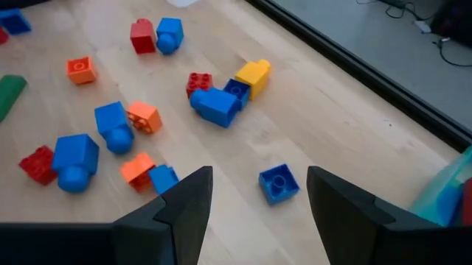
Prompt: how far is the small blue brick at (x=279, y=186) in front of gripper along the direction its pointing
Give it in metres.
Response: 0.117 metres

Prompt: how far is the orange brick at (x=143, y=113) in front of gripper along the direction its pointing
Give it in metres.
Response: 0.179 metres

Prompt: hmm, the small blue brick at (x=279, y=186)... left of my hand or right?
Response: right

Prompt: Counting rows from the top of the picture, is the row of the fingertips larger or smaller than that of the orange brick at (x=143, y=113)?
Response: larger

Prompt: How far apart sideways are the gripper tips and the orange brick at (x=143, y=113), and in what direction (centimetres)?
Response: left by 12.3 centimetres

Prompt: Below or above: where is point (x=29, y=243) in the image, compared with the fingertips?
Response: below

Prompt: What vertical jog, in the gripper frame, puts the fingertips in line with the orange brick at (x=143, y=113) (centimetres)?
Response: down by 2.2 centimetres

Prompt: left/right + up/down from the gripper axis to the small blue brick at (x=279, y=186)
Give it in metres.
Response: right by 0.032 metres / down by 0.083 metres

